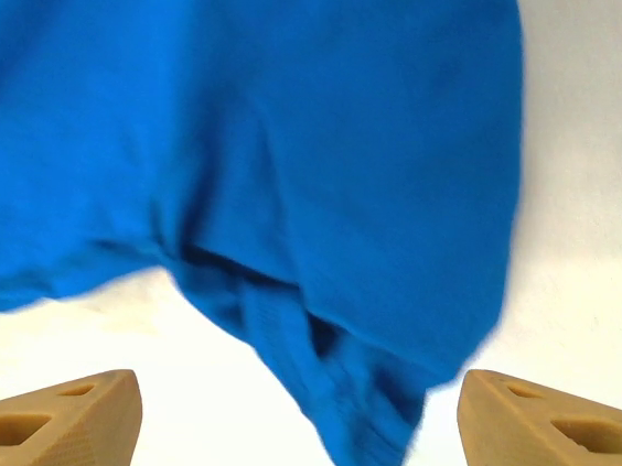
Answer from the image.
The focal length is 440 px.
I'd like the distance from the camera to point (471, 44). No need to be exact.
15 cm
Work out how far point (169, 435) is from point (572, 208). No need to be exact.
22 cm
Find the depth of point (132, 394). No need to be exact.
9 cm
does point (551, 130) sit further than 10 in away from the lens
no
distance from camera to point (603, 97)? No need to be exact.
15 cm
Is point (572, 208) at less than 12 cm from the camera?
no
